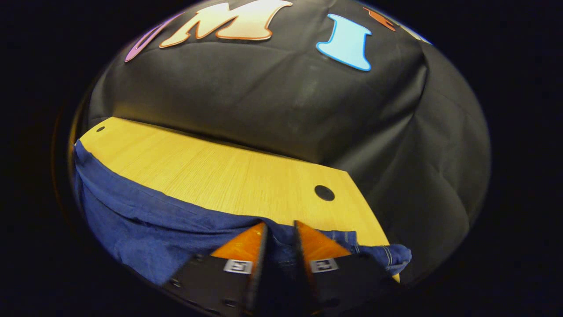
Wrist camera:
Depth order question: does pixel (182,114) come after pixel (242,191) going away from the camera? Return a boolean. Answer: true
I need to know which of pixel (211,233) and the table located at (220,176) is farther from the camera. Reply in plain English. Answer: The more distant is the table located at (220,176).
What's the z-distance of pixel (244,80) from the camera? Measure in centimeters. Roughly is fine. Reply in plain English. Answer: That's 27 cm.
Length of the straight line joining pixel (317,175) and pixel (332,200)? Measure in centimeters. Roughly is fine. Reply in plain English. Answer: 11 cm
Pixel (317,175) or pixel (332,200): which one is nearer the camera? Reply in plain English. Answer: Pixel (332,200) is closer.
